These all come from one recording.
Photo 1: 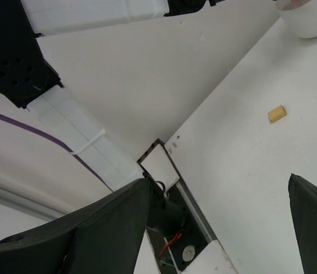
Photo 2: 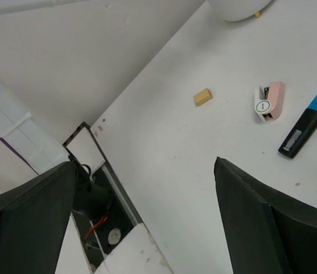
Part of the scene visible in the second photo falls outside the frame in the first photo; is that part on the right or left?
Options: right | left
right
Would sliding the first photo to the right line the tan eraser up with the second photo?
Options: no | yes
no
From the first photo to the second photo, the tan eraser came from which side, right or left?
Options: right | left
right
